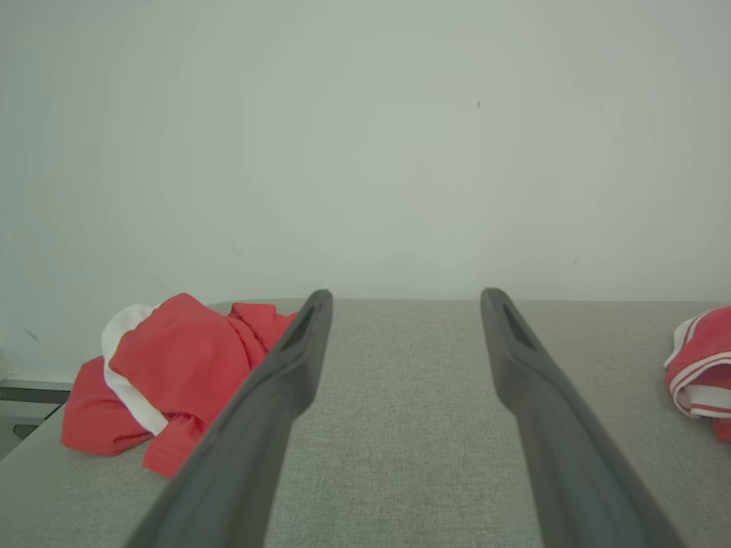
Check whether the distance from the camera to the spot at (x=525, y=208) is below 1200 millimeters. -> yep
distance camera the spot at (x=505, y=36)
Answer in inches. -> It's 20.6 inches away.
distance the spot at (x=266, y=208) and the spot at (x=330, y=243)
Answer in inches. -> My estimate is 4.8 inches.
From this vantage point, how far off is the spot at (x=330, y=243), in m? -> About 0.667 meters from the camera.
